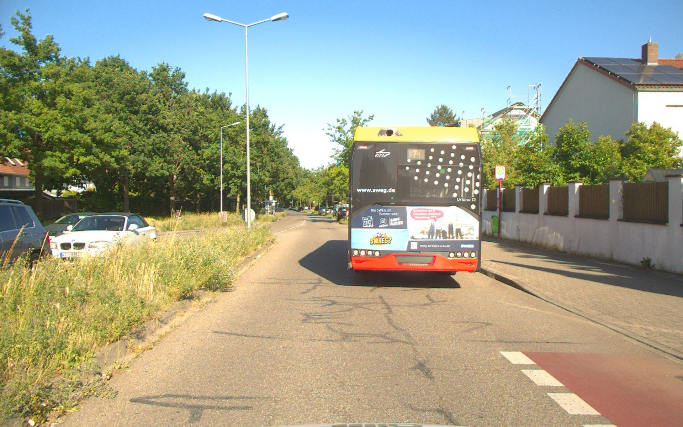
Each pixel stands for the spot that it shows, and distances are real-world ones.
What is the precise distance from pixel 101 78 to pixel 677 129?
4307 cm

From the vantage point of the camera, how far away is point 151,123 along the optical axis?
165 ft

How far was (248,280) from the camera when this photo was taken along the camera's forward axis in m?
12.2

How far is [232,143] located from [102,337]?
59.6 m

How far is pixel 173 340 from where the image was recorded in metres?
6.68

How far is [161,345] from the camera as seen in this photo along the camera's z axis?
6.41 metres

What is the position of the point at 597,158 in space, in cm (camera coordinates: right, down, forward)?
(865, -170, 1980)

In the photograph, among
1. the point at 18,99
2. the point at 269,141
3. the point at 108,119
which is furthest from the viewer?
the point at 269,141

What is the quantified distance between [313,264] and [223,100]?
58.9 m

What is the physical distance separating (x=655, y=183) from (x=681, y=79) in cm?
1346

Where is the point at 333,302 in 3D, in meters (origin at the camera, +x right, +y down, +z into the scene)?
(-0.22, 1.45, 9.44)

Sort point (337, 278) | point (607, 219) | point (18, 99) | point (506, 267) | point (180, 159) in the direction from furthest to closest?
point (180, 159)
point (18, 99)
point (607, 219)
point (506, 267)
point (337, 278)

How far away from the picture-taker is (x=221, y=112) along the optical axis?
2762 inches

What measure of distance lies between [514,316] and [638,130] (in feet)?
52.7

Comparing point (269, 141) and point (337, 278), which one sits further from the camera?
point (269, 141)

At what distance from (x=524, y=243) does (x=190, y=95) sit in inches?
1984

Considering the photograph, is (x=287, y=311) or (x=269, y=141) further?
(x=269, y=141)

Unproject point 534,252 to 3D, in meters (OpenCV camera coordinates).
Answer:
(5.89, 1.28, 18.05)

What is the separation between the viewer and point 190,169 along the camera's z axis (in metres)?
61.1

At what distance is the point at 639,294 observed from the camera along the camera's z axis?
10143 millimetres

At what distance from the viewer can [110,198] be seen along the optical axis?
54.8 meters

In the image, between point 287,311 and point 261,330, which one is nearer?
point 261,330

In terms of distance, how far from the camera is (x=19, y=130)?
29.7 m
